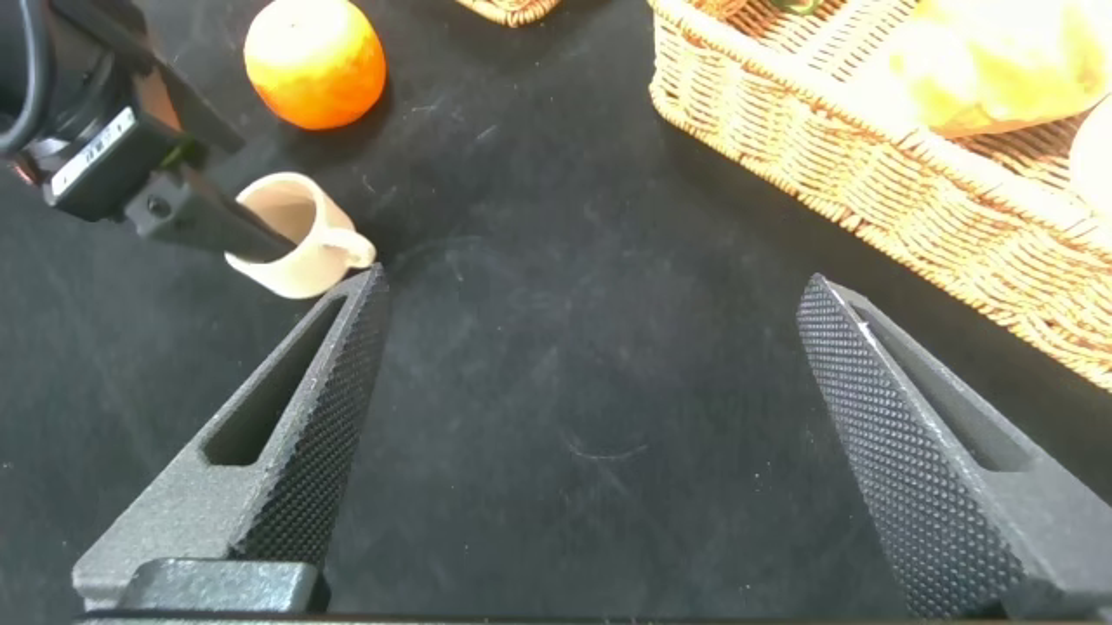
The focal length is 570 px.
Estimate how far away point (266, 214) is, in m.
0.285
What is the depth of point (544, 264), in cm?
27.5
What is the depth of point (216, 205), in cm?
22.1
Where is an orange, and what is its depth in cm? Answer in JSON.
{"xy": [315, 59], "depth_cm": 29.3}
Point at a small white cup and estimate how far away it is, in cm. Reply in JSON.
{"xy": [284, 198], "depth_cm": 28.0}
